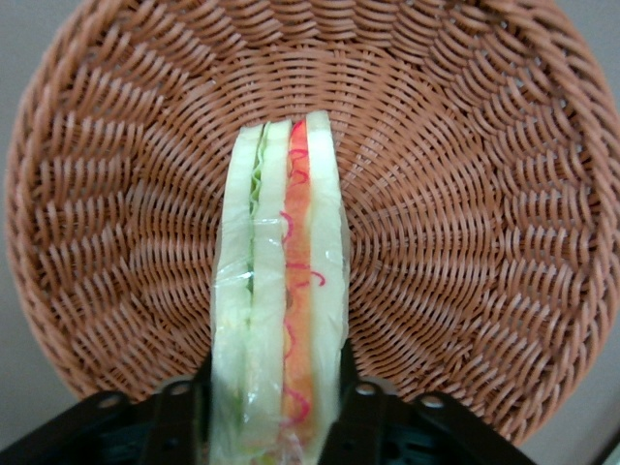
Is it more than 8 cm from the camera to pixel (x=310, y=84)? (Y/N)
Y
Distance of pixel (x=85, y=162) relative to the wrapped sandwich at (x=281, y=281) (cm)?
13.0 cm
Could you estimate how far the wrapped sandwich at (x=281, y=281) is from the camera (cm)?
13.9 cm
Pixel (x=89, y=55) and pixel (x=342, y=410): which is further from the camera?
pixel (x=89, y=55)
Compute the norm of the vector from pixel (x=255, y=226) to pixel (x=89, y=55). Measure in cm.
10.8 cm
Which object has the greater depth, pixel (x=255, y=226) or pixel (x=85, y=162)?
pixel (x=85, y=162)
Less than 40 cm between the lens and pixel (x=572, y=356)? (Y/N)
Y
